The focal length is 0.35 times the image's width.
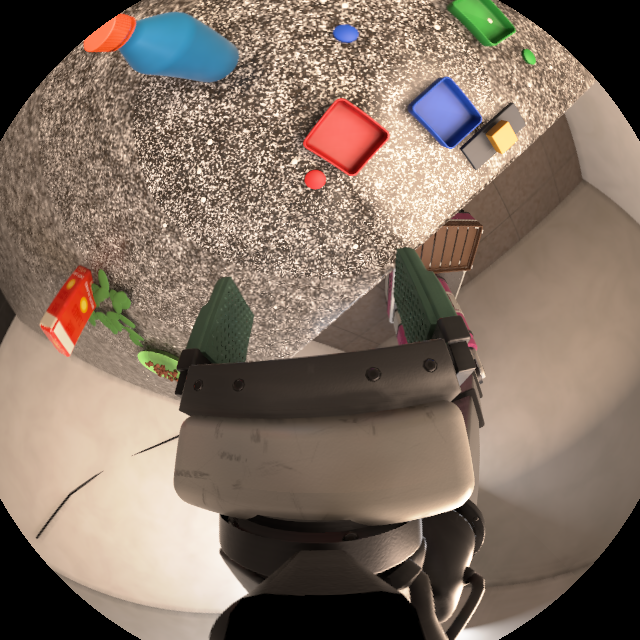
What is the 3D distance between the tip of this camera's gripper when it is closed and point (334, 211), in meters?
0.265

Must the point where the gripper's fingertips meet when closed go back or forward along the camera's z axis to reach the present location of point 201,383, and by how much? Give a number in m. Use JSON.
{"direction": "back", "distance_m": 0.060}

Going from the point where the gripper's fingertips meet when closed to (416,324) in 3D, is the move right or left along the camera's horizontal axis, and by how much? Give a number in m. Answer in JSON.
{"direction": "right", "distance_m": 0.046}

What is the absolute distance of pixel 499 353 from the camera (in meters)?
1.226

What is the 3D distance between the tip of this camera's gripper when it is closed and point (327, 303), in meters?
0.389

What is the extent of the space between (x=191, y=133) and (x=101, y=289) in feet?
1.631

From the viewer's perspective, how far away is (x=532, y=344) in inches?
39.78

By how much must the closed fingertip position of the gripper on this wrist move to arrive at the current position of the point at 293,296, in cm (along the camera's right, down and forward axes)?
(-5.8, -3.2, 36.7)

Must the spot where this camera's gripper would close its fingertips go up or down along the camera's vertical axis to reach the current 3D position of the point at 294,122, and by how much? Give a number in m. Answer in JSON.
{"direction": "up", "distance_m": 0.255}

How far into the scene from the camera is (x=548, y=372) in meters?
0.847

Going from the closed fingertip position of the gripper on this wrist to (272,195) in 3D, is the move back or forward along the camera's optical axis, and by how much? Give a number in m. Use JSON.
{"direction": "forward", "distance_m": 0.182}

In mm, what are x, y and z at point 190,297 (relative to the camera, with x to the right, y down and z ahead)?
(-323, -56, 484)

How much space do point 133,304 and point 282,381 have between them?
688mm

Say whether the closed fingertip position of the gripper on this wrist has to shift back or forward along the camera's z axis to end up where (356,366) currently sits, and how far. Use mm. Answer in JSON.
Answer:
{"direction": "back", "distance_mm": 65}

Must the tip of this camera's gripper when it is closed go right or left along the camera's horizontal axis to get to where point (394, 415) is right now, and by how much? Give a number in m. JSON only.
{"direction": "right", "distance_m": 0.023}

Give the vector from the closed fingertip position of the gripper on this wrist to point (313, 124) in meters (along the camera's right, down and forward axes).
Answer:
(-0.007, -0.252, 0.094)

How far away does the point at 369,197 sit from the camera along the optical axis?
1.042 feet

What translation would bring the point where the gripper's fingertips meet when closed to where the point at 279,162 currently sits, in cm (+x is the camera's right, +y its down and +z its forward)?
(-5.8, -21.5, 13.9)

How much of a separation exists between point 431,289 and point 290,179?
0.305 meters

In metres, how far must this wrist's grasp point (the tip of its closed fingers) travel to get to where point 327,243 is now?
0.287
